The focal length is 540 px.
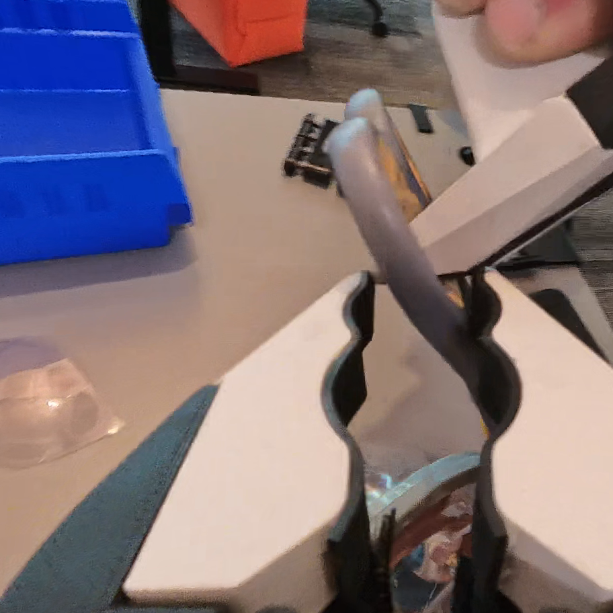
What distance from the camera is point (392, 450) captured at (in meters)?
0.37

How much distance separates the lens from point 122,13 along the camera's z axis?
19.84 inches

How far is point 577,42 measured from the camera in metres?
0.10

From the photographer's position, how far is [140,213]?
0.41 m

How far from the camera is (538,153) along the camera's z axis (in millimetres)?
100

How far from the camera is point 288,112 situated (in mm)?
573

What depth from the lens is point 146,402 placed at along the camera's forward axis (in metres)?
0.38

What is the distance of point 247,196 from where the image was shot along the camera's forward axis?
50.0 centimetres
